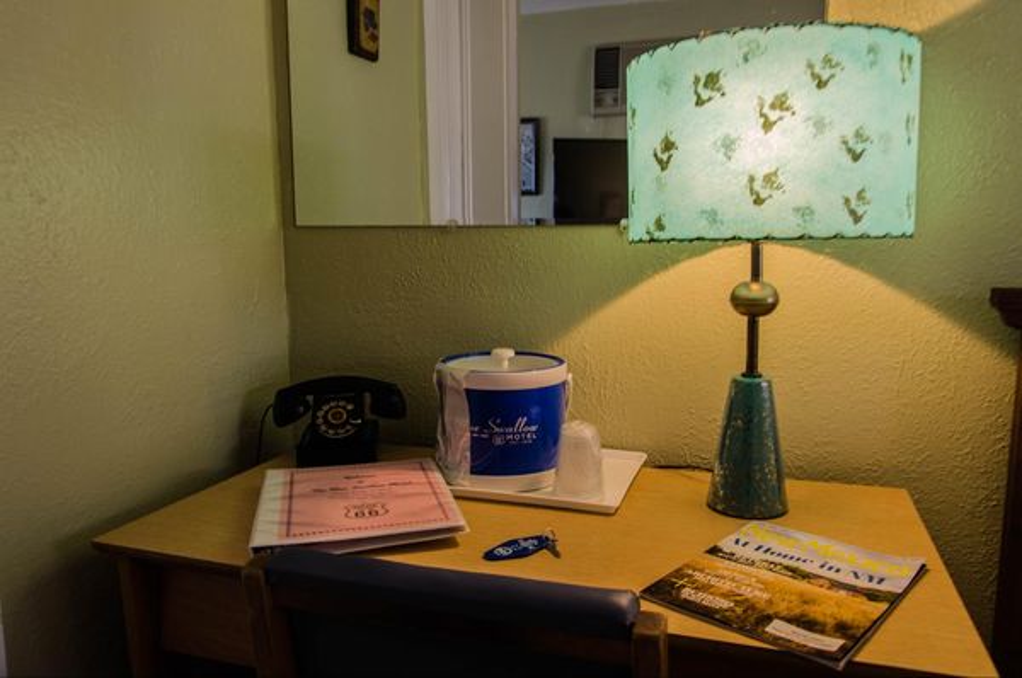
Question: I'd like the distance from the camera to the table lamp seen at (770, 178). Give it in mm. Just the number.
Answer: 1190

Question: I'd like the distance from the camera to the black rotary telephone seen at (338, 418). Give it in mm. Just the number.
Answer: 1595

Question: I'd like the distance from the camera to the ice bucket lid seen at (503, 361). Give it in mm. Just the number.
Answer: 1541

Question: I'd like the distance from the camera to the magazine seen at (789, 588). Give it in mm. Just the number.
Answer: 1129

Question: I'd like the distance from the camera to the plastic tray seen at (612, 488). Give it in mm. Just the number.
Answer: 1423

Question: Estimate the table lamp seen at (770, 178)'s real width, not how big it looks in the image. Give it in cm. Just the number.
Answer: 33.7

